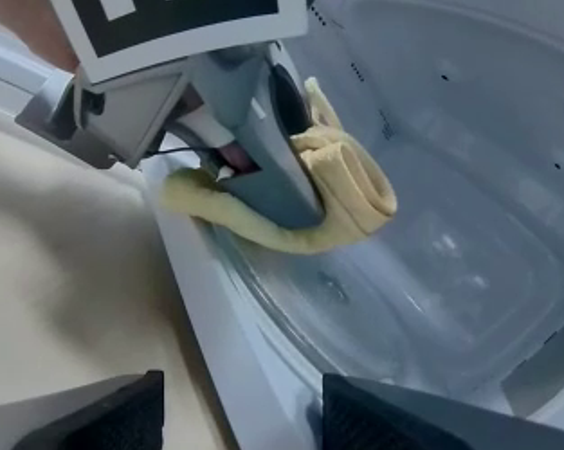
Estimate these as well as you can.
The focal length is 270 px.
point (283, 238) camera range	17 cm
point (195, 297) camera range	13 cm
point (47, 326) camera range	9 cm
point (271, 209) camera range	15 cm
